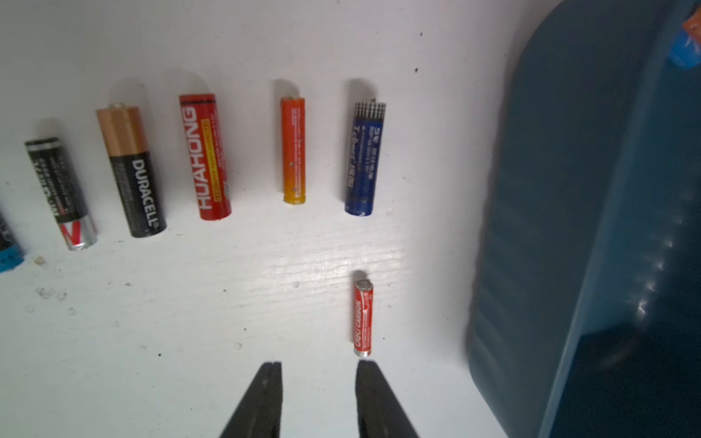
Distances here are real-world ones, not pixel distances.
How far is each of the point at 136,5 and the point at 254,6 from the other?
42 mm

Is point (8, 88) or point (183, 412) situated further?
point (183, 412)

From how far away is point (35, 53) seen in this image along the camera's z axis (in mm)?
94

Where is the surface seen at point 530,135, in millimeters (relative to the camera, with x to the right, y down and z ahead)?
(76, -34, 134)

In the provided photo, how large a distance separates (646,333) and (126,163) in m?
0.329

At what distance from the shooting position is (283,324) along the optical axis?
16.2 centimetres

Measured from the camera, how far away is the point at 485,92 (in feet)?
0.484

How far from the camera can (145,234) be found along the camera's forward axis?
114mm

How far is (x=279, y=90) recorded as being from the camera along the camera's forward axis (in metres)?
0.121

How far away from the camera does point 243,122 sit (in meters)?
0.122

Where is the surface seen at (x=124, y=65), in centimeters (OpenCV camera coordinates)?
(-8.6, -5.4, 10.3)

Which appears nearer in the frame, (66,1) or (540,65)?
(66,1)

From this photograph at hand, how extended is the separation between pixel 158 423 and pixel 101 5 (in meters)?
0.192

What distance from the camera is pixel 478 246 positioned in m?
0.180

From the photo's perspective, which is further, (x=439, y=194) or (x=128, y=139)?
(x=439, y=194)

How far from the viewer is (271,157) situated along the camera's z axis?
0.130 metres

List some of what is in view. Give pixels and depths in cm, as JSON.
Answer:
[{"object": "small red battery", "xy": [362, 318], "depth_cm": 16.4}]

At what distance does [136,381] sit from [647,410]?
1.005ft
